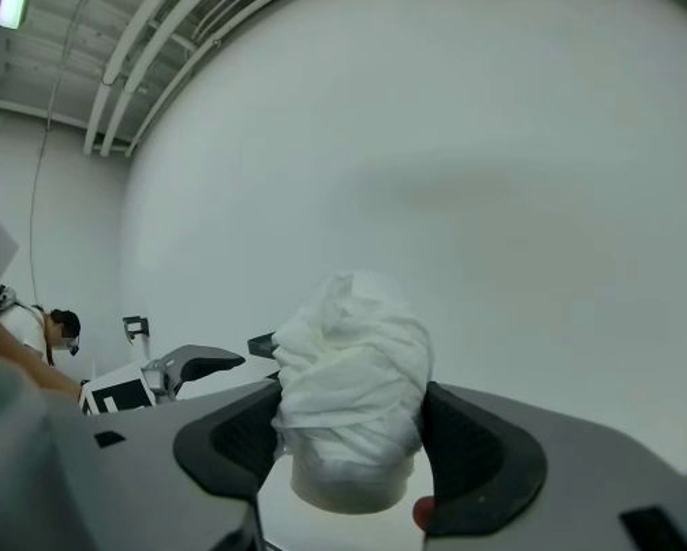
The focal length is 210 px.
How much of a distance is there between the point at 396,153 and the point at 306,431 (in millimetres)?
363

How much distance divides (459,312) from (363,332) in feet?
0.730

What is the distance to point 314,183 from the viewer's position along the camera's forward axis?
36.2 centimetres

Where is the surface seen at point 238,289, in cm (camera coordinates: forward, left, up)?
(43.5, 23.5, -3.0)

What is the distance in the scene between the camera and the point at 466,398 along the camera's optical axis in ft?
0.241

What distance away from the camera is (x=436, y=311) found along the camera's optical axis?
27.0cm

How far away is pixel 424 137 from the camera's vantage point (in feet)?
0.928

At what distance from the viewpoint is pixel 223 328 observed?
1.487 feet

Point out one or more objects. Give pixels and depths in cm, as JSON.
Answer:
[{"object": "new roll", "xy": [355, 390], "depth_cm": 8.3}]

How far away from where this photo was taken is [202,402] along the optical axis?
6.9cm

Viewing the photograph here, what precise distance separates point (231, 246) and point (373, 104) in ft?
1.402

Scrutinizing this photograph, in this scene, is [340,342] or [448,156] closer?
[340,342]

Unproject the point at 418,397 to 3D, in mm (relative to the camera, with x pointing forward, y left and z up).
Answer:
(91, -37, -61)

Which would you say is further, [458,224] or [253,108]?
[253,108]

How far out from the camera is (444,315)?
0.265m

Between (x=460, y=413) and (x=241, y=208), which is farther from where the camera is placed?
(x=241, y=208)

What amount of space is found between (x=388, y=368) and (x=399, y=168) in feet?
1.002

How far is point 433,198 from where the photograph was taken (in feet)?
0.906
